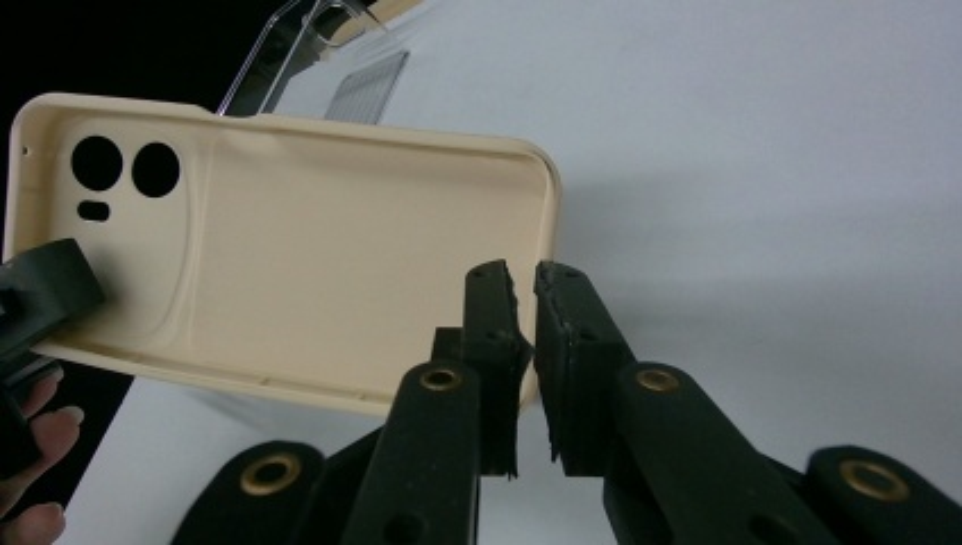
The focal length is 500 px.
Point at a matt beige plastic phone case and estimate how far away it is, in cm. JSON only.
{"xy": [284, 235], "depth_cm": 14.9}
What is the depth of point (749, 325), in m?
0.14
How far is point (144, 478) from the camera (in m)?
0.35
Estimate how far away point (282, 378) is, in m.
0.15
